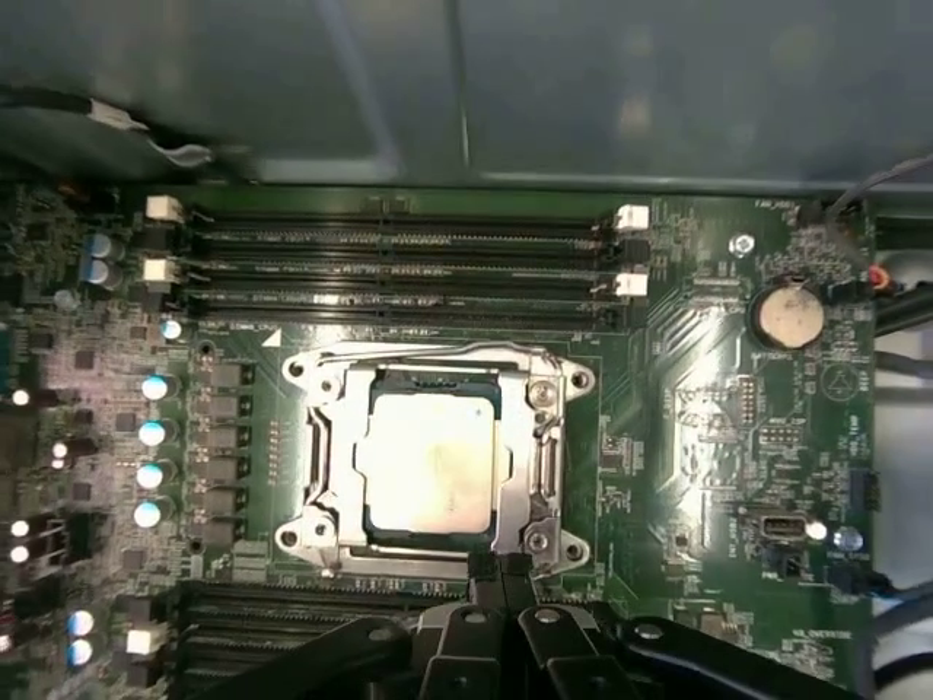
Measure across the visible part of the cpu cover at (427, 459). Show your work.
True size ~ 8.1 cm
Opposite edges: (309, 456), (561, 464)
Size in pixels = sqrt((561 - 309)**2 + (464 - 456)**2) = 252 px
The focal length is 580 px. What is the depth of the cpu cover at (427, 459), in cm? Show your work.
Distance from the camera = focal length * true size / size in pixels = 580 * 8.1 / 252 = 18.6 cm
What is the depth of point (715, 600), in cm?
18.5
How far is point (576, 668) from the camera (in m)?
0.09
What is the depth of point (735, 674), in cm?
9.4
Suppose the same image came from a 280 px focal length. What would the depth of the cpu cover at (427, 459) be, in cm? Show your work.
Distance from the camera = focal length * true size / size in pixels = 280 * 8.1 / 252 = 9.0 cm
